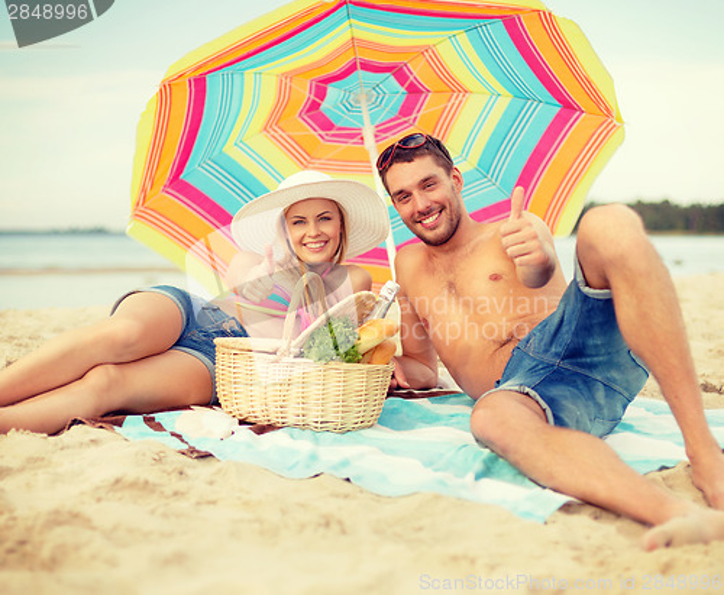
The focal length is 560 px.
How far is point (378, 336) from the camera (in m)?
2.436
